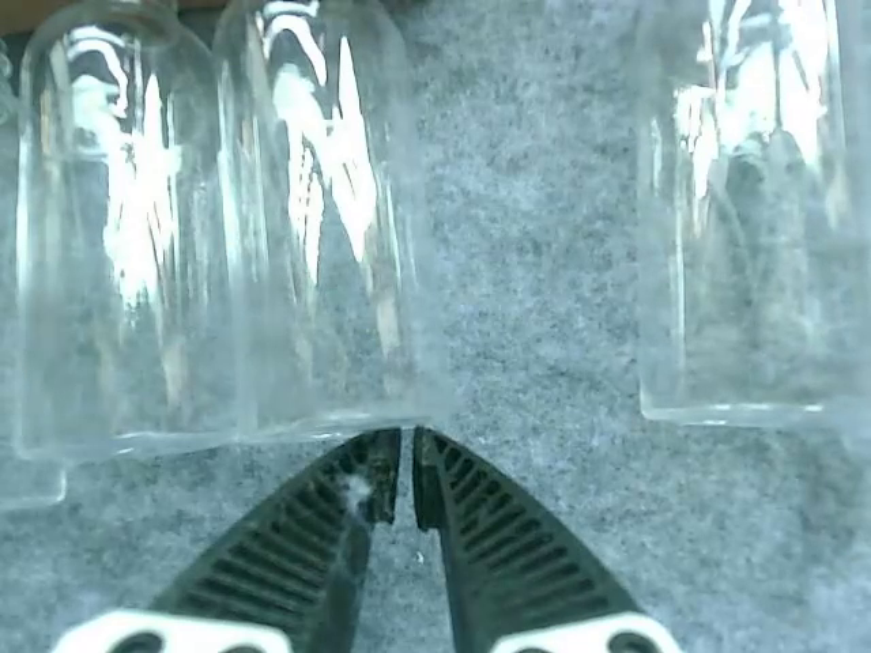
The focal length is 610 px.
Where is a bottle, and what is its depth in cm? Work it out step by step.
Location: (370, 320)
Edge pixels: (226, 223), (424, 205)
Size in pixels = √((424 − 226)² + (223 − 205)²) = 199 px
True size ≈ 4.7 cm
Depth = focal length × true size / size in pixels = 610 × 4.7 / 199 = 14.4 cm
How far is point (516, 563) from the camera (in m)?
0.090
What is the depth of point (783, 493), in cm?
13.0
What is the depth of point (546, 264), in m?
0.142
